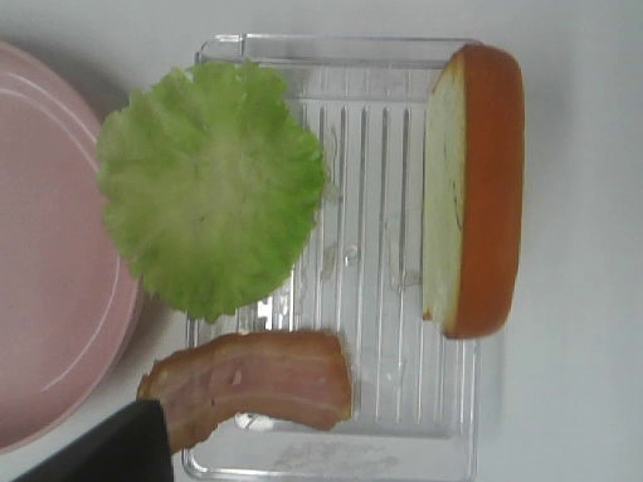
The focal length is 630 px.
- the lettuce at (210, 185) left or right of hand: Left
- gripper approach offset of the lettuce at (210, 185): 0.180 m
